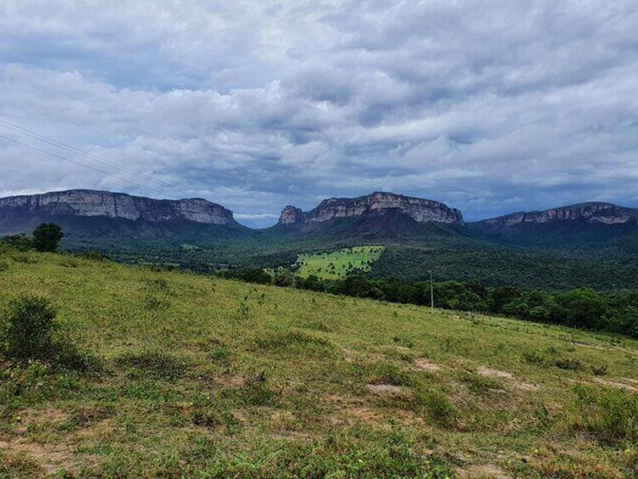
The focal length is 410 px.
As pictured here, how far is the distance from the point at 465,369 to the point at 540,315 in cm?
6186

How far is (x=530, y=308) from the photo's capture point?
2903 inches

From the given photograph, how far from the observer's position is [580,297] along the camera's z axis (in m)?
74.0

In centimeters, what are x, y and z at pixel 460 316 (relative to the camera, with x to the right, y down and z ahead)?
(1834, 1008, 5424)

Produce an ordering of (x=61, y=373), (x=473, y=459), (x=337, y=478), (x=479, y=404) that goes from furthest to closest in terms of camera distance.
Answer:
(x=479, y=404), (x=61, y=373), (x=473, y=459), (x=337, y=478)

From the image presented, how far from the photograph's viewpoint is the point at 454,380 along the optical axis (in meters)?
16.8

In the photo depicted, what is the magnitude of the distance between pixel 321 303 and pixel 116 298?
839 inches

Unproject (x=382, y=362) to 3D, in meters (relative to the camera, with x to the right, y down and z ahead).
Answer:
(2.73, 5.33, 17.92)

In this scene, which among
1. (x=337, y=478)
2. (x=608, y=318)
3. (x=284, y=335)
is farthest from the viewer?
(x=608, y=318)

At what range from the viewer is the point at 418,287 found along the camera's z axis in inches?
3151

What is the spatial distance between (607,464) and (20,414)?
12.7 meters

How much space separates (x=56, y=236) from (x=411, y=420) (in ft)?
236

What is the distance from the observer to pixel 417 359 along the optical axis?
20.3 meters

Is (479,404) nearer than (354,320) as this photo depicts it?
Yes

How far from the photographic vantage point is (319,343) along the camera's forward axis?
19739mm

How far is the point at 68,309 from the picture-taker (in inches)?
780

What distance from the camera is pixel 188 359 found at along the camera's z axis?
14.7m

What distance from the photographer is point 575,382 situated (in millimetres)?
19755

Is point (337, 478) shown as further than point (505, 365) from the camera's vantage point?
No

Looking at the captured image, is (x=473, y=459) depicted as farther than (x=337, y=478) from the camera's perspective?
Yes

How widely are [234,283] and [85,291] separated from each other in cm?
2399

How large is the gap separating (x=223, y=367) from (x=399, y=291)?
65.8 m

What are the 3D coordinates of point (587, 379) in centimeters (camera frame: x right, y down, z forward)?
(1339, 701, 2105)
